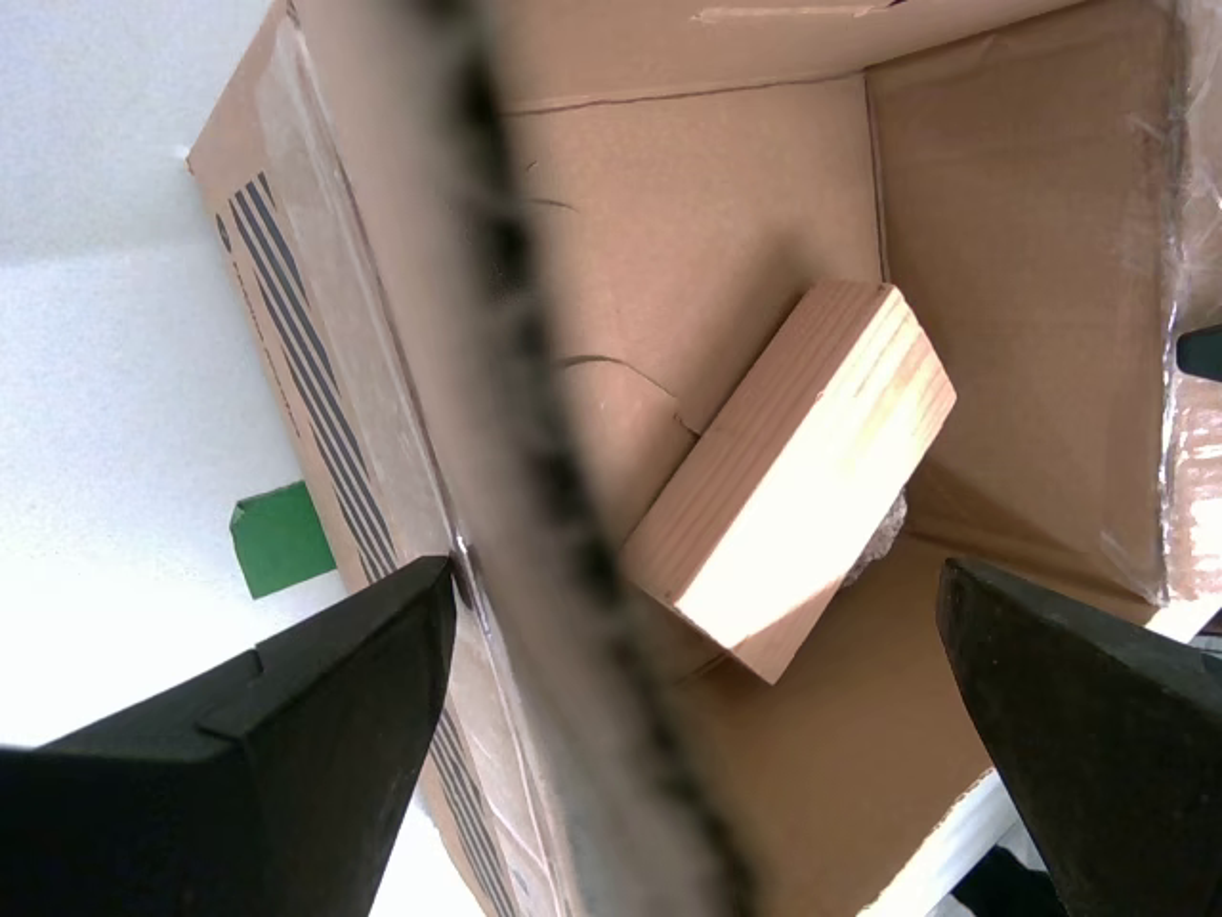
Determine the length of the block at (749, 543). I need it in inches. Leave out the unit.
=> 5
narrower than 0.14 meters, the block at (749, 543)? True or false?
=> True.
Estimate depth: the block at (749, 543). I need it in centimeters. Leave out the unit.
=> 23
